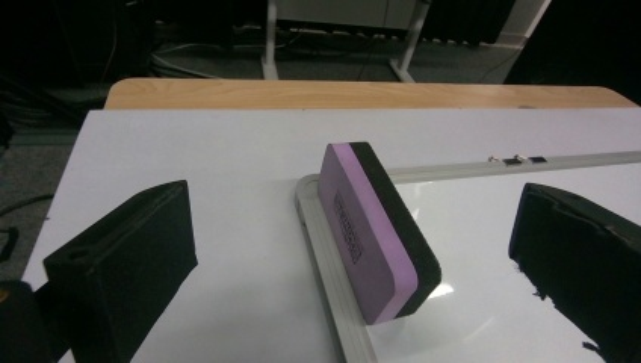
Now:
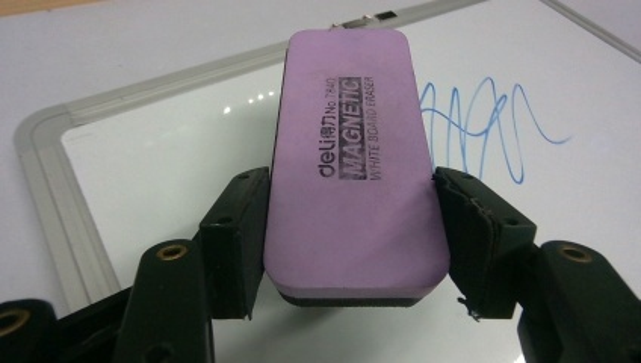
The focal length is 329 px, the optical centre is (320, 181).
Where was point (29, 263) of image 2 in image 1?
[294, 267]
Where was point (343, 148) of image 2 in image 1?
hidden
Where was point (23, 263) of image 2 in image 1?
[291, 266]
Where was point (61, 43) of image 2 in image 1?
[310, 131]
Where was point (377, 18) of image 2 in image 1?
[530, 160]
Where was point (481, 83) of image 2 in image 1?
hidden
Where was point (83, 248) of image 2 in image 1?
[333, 268]
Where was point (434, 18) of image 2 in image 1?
[579, 169]
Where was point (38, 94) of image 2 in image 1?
[298, 161]
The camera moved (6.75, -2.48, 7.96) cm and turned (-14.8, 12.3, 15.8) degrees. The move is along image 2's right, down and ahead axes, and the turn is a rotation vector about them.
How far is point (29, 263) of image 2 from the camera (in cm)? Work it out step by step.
In image 1: (294, 267)
Lens distortion: small
With the camera's turn undone = (294, 267) rotated by (14.8, -12.3, -15.8) degrees = (237, 196)
Parallax in x = 237 - 29 = 208 px
Pixels from centre = 237 - 320 = -83 px
Depth = (focal length * move right - pixels from centre * move ahead) / parallax = (329 * 6.75 - (-83) * 7.96) / 208 = (2220.75 - (-660.68)) / 208 = 2881.43 / 208 = 13.9 cm
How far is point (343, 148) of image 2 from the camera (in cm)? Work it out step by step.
In image 1: hidden, so can't triangulate
Estimated depth: about 9.4 cm
